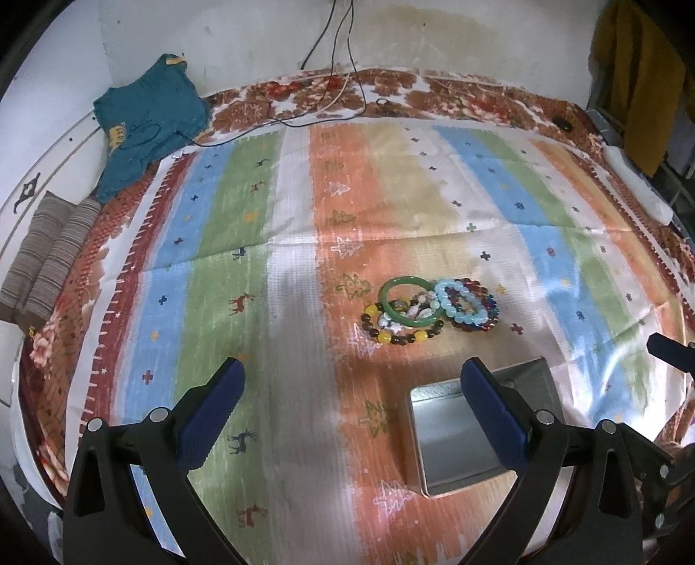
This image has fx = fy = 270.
The spot at 409,195 appears at a camera distance of 0.413 meters.
The spot at 213,414 appears at a camera distance of 0.078 meters.
The spot at 347,327 appears at a camera distance of 0.287 meters.
The spot at 319,185 appears at a camera distance of 0.429 meters.
The spot at 328,210 appears at a camera distance of 0.395 meters.
The spot at 466,158 appears at a camera distance of 0.493 meters.
